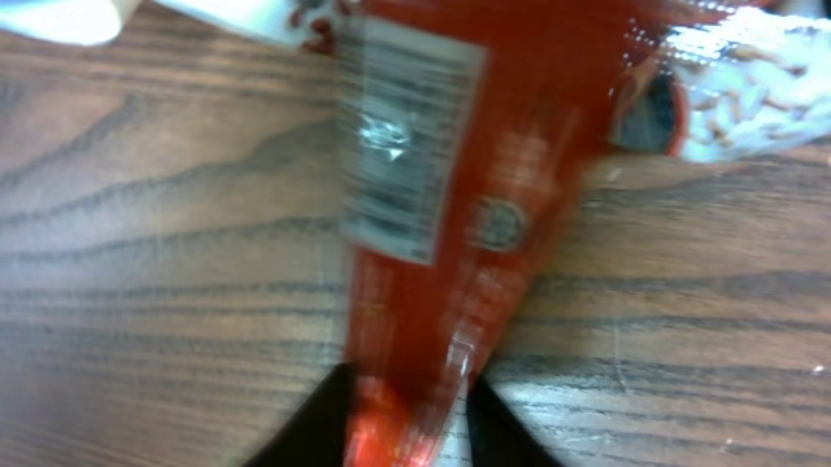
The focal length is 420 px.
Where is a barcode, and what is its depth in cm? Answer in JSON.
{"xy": [410, 71], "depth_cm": 7.3}
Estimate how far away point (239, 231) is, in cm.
10.1
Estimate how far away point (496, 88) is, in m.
0.071
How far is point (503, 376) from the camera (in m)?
0.100
